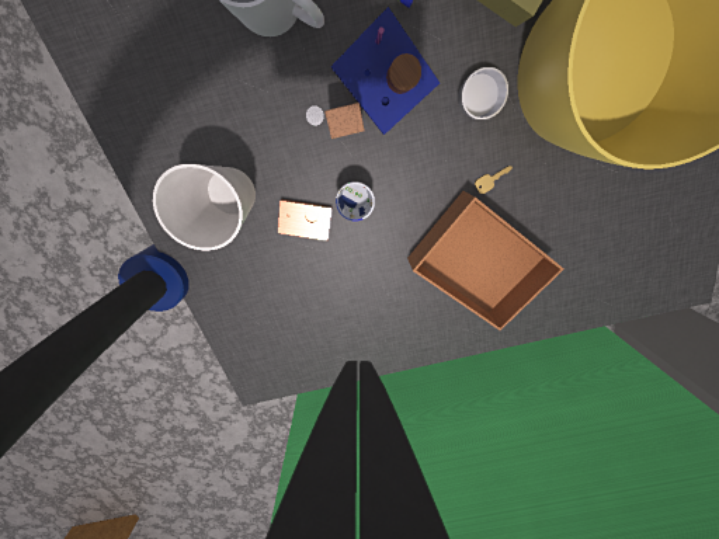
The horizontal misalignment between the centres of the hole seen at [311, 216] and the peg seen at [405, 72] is 19.7 centimeters.
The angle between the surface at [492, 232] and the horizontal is 0 deg.
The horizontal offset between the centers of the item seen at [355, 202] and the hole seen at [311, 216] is 6.4 centimeters.
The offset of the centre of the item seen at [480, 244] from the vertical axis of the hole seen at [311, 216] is 24.5 centimeters.
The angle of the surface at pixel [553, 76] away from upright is 3 deg.
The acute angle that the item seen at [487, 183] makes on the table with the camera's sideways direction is 33 deg.
